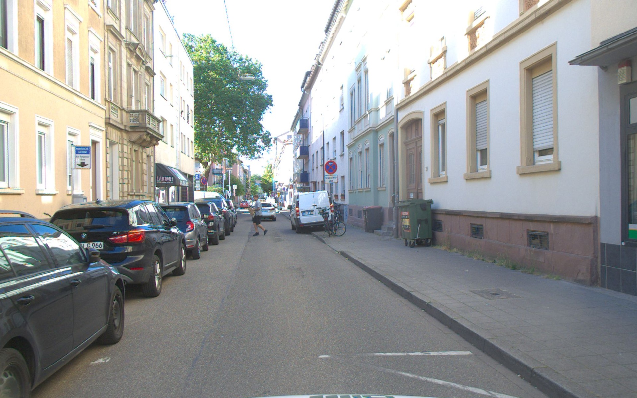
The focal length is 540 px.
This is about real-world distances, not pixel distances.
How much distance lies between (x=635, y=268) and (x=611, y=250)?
59 cm

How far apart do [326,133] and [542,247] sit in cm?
3361

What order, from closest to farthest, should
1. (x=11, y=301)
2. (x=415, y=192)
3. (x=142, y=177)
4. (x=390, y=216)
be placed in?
(x=11, y=301) < (x=415, y=192) < (x=390, y=216) < (x=142, y=177)

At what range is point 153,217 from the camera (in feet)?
31.0

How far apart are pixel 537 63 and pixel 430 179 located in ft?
21.4

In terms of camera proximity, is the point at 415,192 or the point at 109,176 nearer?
the point at 415,192

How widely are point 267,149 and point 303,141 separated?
11.9 meters

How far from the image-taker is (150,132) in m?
25.6

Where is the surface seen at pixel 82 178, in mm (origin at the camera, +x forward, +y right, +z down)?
(19160, -8636, -580)

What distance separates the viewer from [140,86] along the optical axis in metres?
28.1

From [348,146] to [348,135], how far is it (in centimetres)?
95

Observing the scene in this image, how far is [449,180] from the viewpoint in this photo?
1489cm

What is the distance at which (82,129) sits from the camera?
19270 millimetres

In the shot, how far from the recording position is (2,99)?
13.4 metres

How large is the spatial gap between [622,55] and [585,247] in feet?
9.52

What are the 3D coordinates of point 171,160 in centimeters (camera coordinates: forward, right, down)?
(3758, -1066, -238)

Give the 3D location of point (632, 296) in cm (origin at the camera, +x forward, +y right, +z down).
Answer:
(738, 425, 132)

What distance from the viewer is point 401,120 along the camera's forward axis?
64.5 feet

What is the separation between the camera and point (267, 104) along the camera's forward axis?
7555 cm

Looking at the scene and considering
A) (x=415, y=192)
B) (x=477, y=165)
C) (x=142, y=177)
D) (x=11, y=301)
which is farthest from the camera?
(x=142, y=177)

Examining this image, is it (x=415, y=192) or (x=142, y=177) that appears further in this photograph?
(x=142, y=177)

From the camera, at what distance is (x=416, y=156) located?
18608 millimetres

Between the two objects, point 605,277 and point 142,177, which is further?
point 142,177
